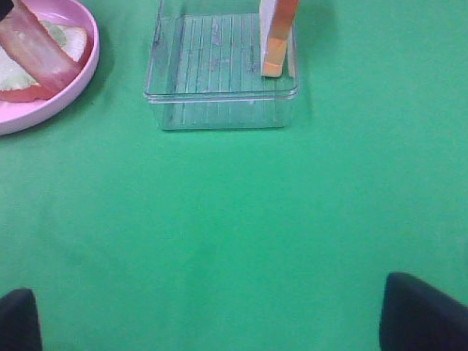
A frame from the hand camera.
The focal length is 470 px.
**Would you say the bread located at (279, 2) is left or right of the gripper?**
Right.

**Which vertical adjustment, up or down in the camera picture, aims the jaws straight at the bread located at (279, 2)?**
Camera frame says up.

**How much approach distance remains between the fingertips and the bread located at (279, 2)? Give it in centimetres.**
31.8 cm ahead.

